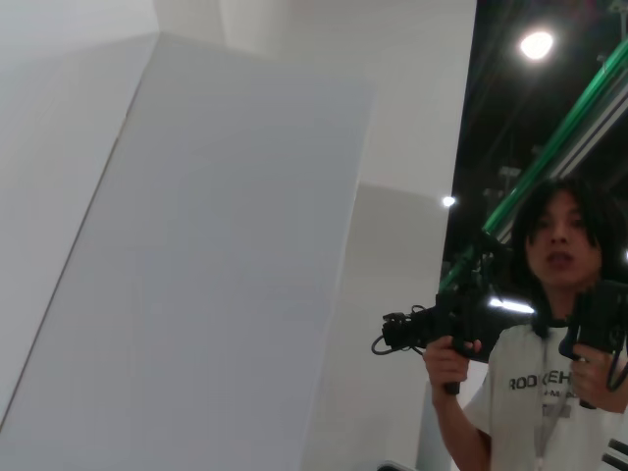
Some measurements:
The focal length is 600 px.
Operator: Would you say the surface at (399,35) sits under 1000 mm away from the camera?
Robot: nope
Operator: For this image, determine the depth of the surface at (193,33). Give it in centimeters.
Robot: Its depth is about 126.9 cm.
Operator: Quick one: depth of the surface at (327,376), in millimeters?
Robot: 1798 mm or so.
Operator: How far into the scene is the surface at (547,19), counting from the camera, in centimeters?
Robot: 357.0 cm, roughly.
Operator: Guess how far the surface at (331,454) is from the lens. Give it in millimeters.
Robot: Looks like 1671 mm.
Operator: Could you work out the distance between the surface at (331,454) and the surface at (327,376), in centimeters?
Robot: About 22.7 cm, straight-line.
